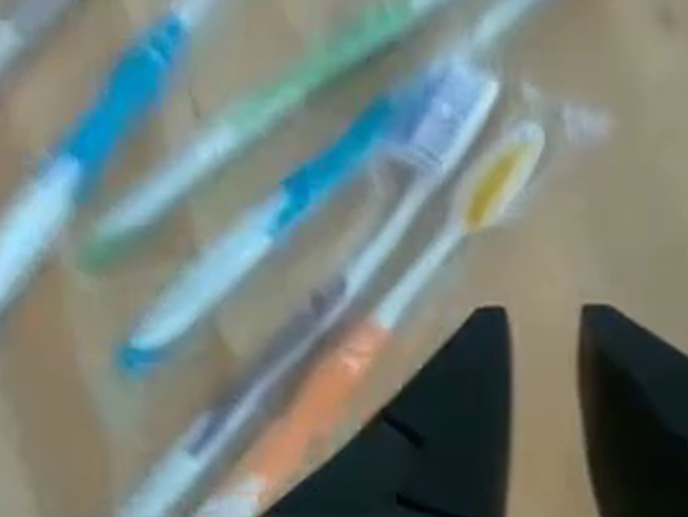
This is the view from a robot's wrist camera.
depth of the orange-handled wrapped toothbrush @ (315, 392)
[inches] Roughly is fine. 9 inches
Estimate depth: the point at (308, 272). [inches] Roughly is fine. 9 inches
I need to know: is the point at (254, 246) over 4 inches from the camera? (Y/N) Y
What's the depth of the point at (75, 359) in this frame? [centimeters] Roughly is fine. 25 centimeters
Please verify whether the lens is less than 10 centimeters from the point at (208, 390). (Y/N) N
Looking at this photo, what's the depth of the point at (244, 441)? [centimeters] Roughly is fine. 24 centimeters
